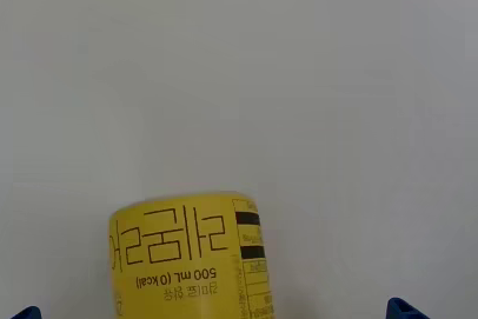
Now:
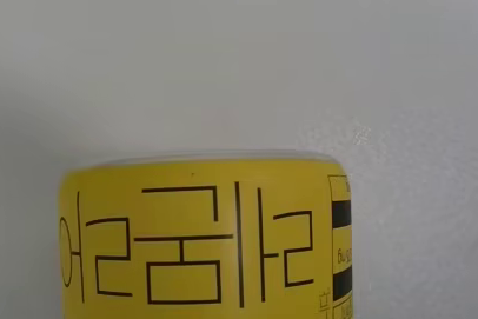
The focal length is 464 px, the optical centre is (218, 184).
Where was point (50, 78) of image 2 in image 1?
[106, 174]
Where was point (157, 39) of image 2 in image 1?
[167, 143]
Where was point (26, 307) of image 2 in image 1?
[101, 315]
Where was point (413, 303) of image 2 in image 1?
[339, 289]
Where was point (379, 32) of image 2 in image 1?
[299, 123]
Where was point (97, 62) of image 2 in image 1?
[133, 161]
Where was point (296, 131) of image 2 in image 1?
[254, 189]
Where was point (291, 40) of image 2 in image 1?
[246, 135]
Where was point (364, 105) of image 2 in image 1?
[294, 168]
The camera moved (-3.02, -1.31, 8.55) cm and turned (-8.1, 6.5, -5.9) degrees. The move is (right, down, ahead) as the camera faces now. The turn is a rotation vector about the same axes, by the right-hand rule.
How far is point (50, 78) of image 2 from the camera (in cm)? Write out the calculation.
In image 1: (106, 174)
Lens distortion: small
Corrected for the turn = (106, 174) rotated by (8.1, -6.5, 5.9) degrees = (51, 91)
Parallax in y = 91 - 78 = 13 px
Pixels from centre = 91 - 184 = -93 px
Depth = (focal length * move down - pixels from centre * move ahead) / parallax = (464 * (-1.31) - (-93) * 8.55) / 13 = (-607.84 - (-795.15)) / 13 = 187.31 / 13 = 14.4 cm
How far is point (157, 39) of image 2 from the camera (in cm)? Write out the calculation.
In image 1: (167, 143)
Lens distortion: small
Corrected for the turn = (167, 143) rotated by (8.1, -6.5, 5.9) degrees = (119, 66)
Parallax in x = 119 - 157 = -38 px
Pixels from centre = 119 - 218 = -99 px
Depth = (focal length * move right - pixels from centre * move ahead) / parallax = (464 * (-3.02) - (-99) * 8.55) / (-38) = (-1401.28 - (-846.45)) / (-38) = -554.83 / (-38) = 14.6 cm
